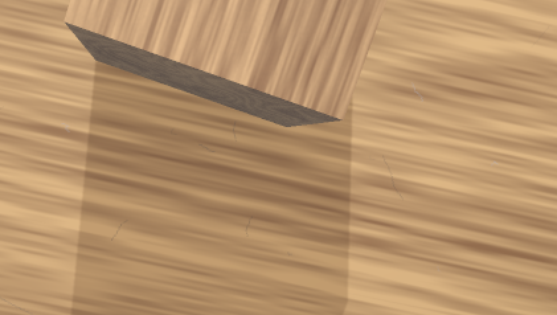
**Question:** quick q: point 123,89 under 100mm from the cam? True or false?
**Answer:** false

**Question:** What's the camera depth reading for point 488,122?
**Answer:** 196mm

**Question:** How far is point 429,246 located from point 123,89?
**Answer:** 100mm

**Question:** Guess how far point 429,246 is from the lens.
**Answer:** 194mm

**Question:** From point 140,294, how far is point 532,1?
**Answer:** 140mm

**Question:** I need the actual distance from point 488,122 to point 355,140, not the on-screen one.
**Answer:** 39mm

